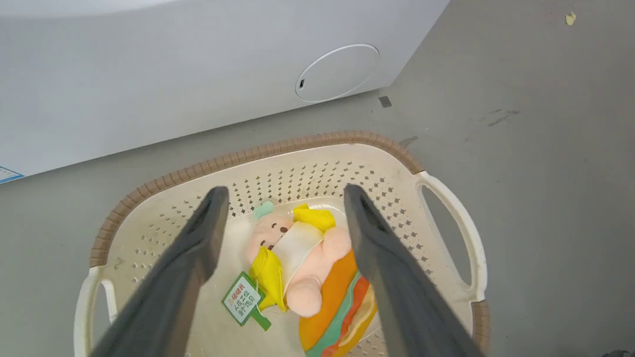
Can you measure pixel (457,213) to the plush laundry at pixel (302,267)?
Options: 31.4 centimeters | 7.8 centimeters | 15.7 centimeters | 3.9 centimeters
15.7 centimeters

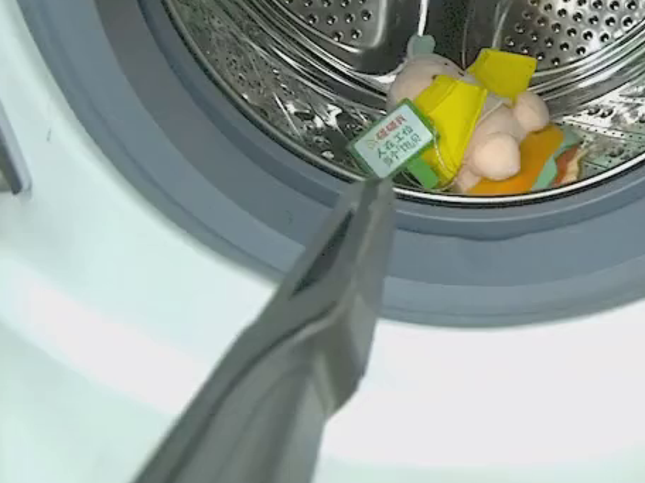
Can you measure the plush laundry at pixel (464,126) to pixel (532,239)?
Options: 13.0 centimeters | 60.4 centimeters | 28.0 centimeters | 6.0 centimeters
13.0 centimeters

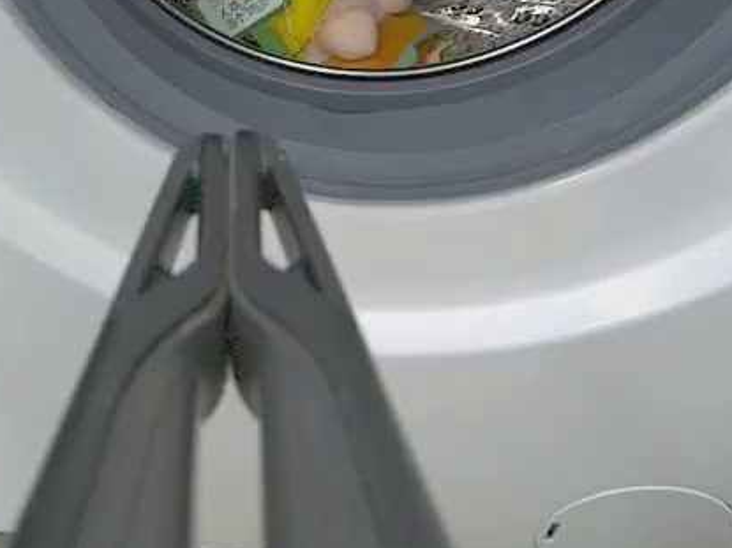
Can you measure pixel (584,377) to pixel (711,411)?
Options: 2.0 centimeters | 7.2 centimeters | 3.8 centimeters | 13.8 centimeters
7.2 centimeters

